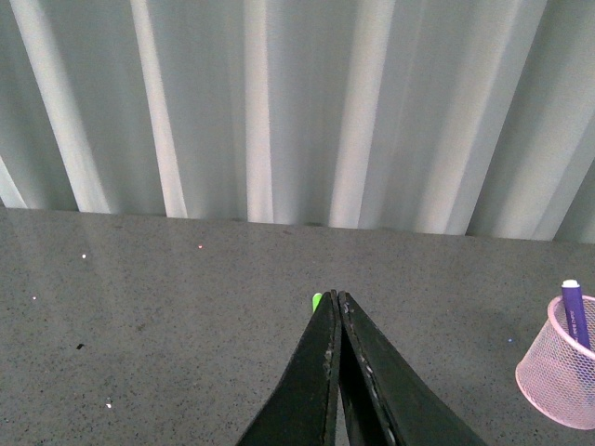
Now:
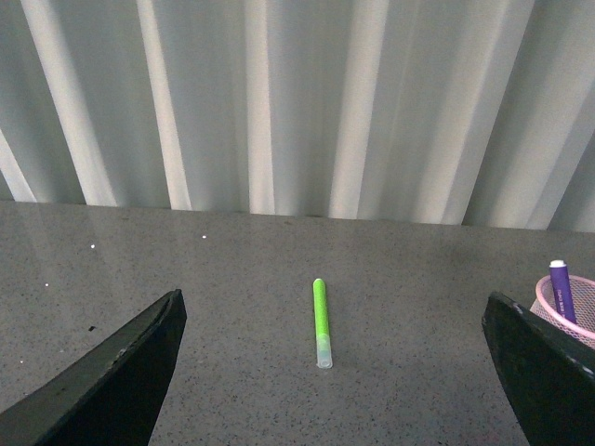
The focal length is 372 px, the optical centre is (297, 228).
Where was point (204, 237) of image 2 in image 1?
[200, 247]
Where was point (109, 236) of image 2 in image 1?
[101, 245]
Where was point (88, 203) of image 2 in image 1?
[81, 210]
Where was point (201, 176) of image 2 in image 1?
[197, 182]
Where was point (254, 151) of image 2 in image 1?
[252, 158]
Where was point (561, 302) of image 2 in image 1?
[574, 324]
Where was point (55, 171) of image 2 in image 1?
[46, 176]
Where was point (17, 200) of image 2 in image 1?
[7, 206]
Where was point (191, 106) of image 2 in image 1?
[188, 111]
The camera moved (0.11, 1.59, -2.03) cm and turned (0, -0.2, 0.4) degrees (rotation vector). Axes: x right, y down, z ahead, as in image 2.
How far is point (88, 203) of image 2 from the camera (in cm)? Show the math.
Same point in image 1: (81, 210)
Lens distortion: small
Corrected for the turn = (81, 210) rotated by (0, 0.2, -0.4) degrees = (83, 212)
Disparity in y = 212 − 203 = 9 px, too small to triangulate
Estimated depth ≈ 68.2 cm
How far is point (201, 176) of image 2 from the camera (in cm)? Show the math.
Same point in image 1: (197, 182)
Lens distortion: small
Corrected for the turn = (197, 182) rotated by (0, 0.2, -0.4) degrees = (198, 183)
Disparity in y = 183 − 176 = 7 px, too small to triangulate
Estimated depth ≈ 65.1 cm
